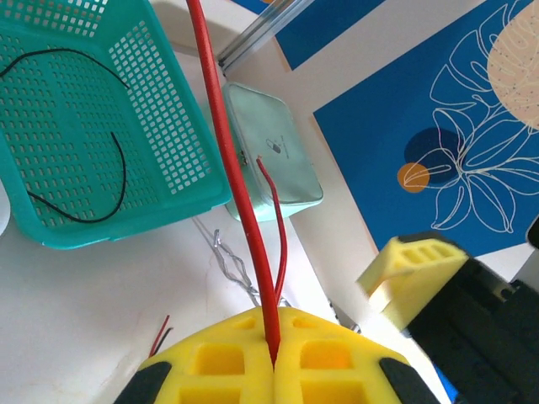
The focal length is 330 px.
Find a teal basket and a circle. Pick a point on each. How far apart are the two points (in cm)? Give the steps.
Teal basket: pixel (62, 104), depth ~ 42.8 cm
Circle: pixel (413, 176), depth ~ 67.1 cm
Difference across the image ~ 56.6 cm
Depth difference = 67.1 - 42.8 = 24.3 cm
Distance = sqrt(difference across the image**2 + depth difference**2) = sqrt(56.6**2 + 24.3**2) = 61.6 cm
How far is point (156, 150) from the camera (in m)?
0.496
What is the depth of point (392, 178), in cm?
69.1
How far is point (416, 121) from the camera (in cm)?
65.1
